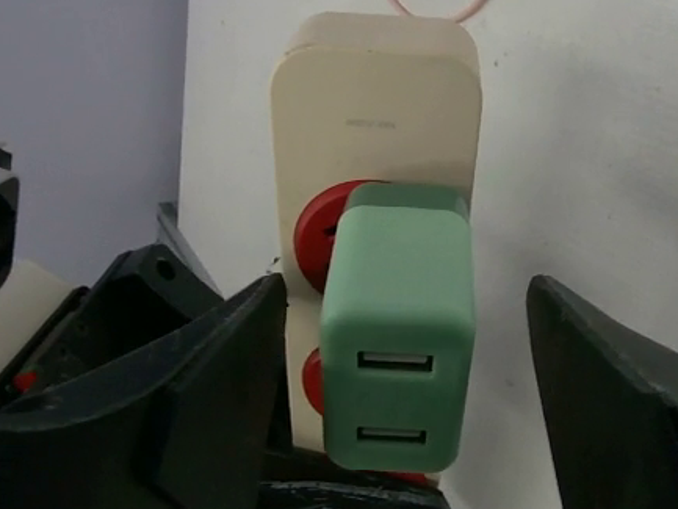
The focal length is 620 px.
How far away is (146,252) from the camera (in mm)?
215

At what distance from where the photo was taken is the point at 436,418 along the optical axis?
4.54 inches

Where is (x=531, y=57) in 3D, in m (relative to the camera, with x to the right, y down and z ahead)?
(0.075, -0.077, 0.231)

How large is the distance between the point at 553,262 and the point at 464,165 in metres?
0.124

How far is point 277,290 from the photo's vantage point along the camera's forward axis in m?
0.146

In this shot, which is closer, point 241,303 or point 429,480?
point 241,303

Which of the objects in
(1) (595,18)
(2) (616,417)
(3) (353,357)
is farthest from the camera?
(1) (595,18)

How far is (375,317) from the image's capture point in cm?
10.5

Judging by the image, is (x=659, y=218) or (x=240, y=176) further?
(x=240, y=176)

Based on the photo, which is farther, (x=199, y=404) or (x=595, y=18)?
(x=595, y=18)

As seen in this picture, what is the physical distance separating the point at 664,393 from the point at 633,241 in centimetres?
14.7

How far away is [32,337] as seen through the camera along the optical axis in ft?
0.647

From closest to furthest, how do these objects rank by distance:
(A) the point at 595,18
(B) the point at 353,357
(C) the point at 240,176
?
1. (B) the point at 353,357
2. (A) the point at 595,18
3. (C) the point at 240,176

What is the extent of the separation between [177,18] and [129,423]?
57.8 centimetres

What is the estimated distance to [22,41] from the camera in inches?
21.16

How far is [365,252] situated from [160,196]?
1.960 ft

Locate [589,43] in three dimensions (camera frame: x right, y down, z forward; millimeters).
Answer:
(89, -75, 207)

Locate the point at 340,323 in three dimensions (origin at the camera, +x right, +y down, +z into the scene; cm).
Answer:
(0.1, 1.2, 10.6)

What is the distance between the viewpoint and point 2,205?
6.88 inches

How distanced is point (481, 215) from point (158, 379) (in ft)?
0.670

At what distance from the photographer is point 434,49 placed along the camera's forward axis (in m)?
0.122

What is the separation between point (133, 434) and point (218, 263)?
506 millimetres

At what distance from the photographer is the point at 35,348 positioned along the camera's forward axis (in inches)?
7.65
